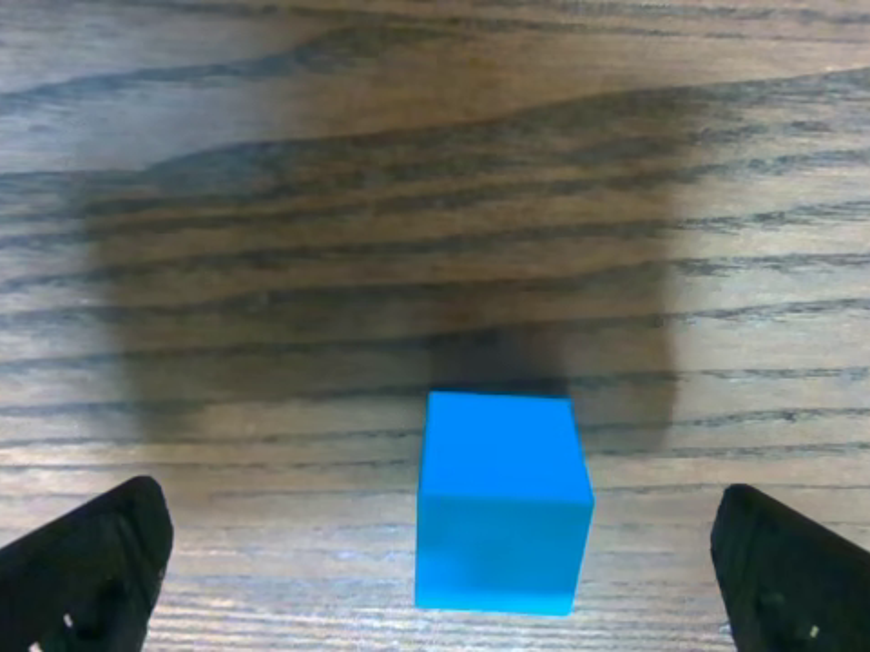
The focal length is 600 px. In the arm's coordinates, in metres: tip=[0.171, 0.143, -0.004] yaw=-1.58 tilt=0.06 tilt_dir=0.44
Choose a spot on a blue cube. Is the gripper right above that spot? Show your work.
Blue cube: at (506, 495)
Going straight down, the gripper lands at: (439, 514)
Error right in the image: about 0.010 m
Error up in the image: about 0.012 m
Image right, in the arm's axes = (cos(yaw), sin(yaw)) = (cos(-1.58), sin(-1.58)) = (-0.009, -1.000)
Image up, in the arm's axes = (-sin(yaw), cos(yaw)) = (1.000, -0.009)
Move = error right * image right + error up * image up = 0.010 * (-0.009, -1.000) + 0.012 * (1.000, -0.009) = (0.012, -0.010) m
New position = tip + move = (0.171, 0.143) + (0.012, -0.010) = (0.183, 0.133) m
Distance to move = sqrt(0.012^2 + (-0.010)^2) = 0.016 m
Lined up (within 0.02 m)? 0.016 < 0.02, so yes
